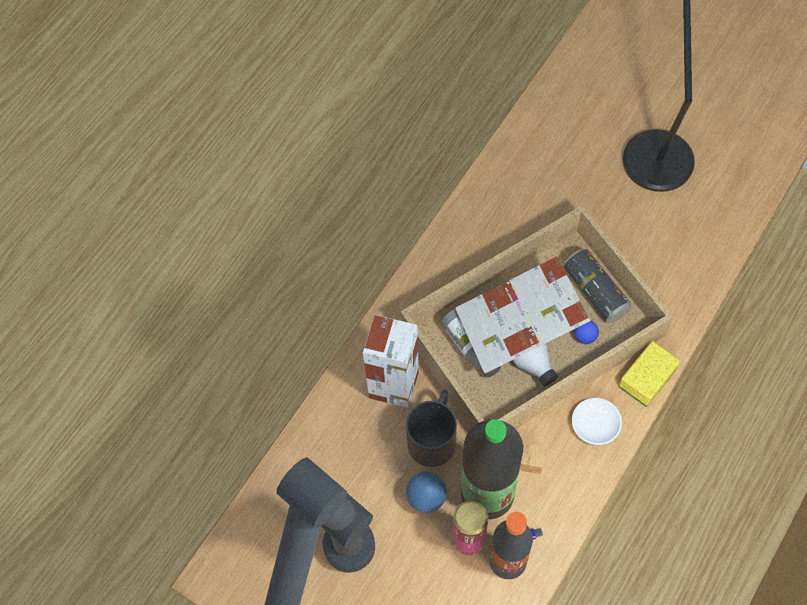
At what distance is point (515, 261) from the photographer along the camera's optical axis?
2167 mm

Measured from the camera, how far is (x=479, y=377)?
2103mm

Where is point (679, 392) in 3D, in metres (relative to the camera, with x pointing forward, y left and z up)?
(2.853, -0.643, -0.210)

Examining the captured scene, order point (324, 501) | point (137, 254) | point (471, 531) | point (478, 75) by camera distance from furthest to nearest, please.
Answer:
point (478, 75)
point (137, 254)
point (471, 531)
point (324, 501)

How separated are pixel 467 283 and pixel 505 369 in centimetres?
16.2

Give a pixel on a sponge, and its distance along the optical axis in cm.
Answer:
(648, 373), 205.9 cm

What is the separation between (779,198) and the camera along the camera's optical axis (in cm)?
224.4

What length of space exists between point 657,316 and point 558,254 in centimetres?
21.9

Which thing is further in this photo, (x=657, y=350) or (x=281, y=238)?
(x=281, y=238)

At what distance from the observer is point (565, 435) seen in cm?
205.7

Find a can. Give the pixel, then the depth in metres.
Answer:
(470, 528), 1.856 metres

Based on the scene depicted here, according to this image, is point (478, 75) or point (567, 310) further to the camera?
point (478, 75)

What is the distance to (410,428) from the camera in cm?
202.9

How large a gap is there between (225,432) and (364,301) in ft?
1.512

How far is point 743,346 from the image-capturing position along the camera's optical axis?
2900 mm

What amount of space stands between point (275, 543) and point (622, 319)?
2.328ft

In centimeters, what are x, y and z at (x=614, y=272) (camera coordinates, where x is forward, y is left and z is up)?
(216.6, -37.3, 5.4)

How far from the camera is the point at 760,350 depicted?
289.3cm

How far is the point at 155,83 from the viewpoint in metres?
3.270
